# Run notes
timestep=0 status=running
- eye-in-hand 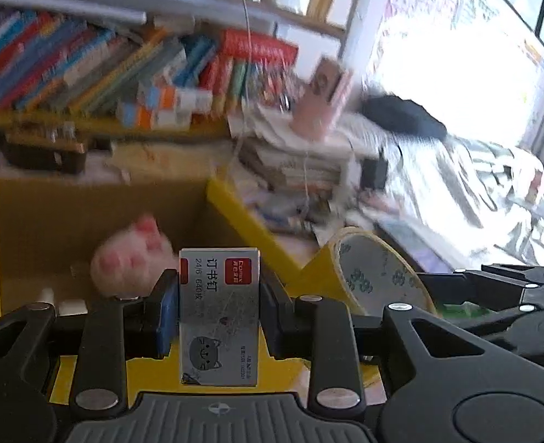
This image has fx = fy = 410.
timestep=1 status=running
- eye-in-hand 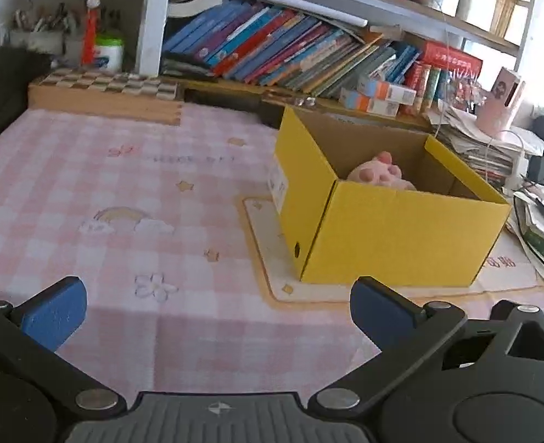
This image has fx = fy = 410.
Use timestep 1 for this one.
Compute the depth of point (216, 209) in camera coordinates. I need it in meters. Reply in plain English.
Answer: The distance from the camera to point (216, 209) is 0.494 meters.
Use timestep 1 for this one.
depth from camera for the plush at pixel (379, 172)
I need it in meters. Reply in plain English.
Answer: From the look of it, the plush at pixel (379, 172) is 0.541 meters from the camera.
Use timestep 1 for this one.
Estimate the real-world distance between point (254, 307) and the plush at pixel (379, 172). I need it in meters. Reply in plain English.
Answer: Point (254, 307) and the plush at pixel (379, 172) sit about 0.276 meters from each other.
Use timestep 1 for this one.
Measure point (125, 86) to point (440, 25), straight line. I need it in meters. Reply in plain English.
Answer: Point (125, 86) and point (440, 25) are 0.853 meters apart.
